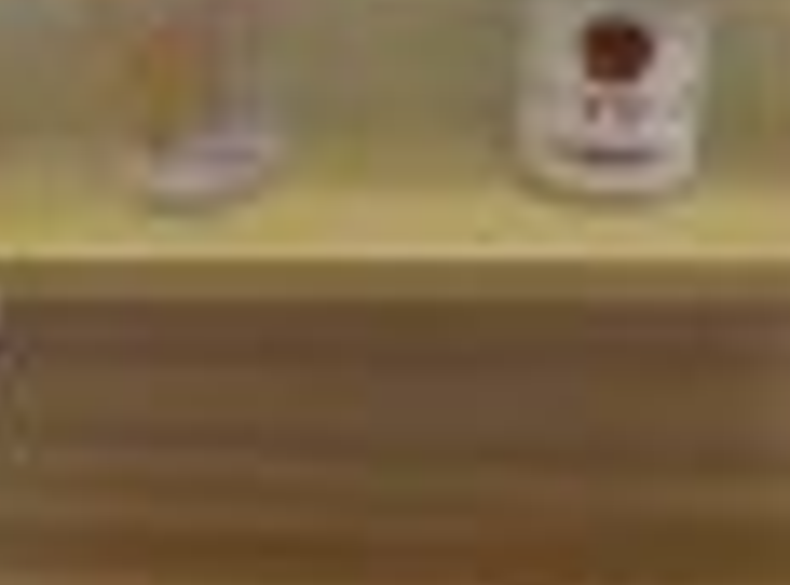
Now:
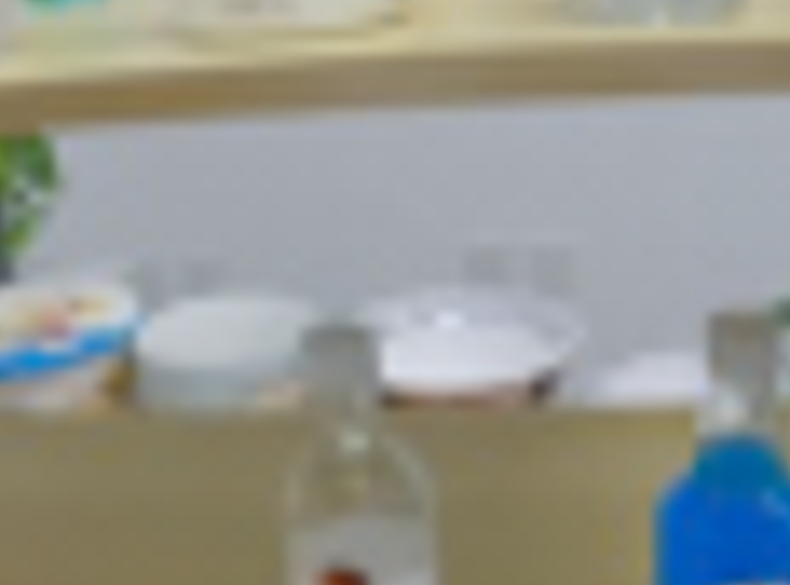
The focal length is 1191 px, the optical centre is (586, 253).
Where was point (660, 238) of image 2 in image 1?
out of view
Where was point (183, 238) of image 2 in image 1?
out of view
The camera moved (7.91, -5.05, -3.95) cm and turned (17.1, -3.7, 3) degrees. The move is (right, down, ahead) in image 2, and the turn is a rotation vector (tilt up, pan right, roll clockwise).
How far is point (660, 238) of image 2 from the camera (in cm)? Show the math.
Same point in image 1: out of view, so can't triangulate
Estimated depth ≈ 220.7 cm
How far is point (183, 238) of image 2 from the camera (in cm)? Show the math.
Same point in image 1: out of view, so can't triangulate
Estimated depth ≈ 217.2 cm
